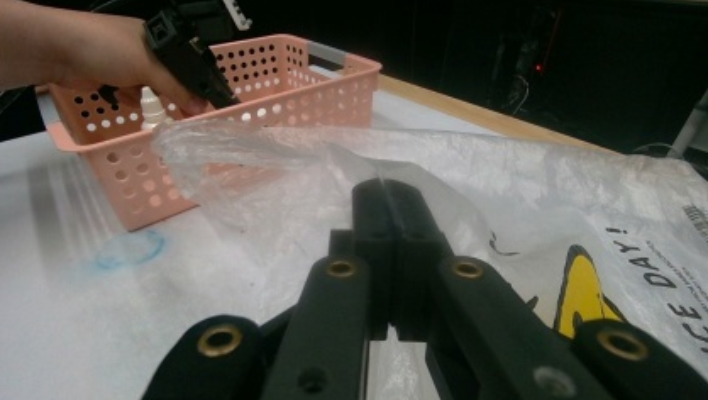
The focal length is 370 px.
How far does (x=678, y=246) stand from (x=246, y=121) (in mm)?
342

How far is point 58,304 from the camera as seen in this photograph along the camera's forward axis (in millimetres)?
242

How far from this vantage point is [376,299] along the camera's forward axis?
81 millimetres

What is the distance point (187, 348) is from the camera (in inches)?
2.18

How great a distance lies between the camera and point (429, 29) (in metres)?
1.393

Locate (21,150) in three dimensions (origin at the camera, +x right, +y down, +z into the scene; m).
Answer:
(-0.382, -0.057, 0.419)

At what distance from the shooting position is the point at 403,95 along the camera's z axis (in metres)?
0.580

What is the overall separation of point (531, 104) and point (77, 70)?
6.377 ft

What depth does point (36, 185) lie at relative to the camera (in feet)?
1.180

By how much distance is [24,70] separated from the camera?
29.3cm

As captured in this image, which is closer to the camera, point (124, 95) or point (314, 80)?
point (124, 95)

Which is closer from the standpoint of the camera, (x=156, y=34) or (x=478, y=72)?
(x=156, y=34)

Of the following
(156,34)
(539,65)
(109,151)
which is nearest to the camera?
(109,151)

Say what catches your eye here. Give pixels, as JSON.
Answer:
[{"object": "crumpled clear plastic bag", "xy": [351, 166]}]

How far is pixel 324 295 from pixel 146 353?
0.653ft

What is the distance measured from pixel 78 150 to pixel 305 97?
18.2 centimetres

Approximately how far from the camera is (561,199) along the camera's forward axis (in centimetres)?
29.5

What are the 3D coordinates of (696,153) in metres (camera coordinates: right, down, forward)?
(1.191, -0.162, 1.273)
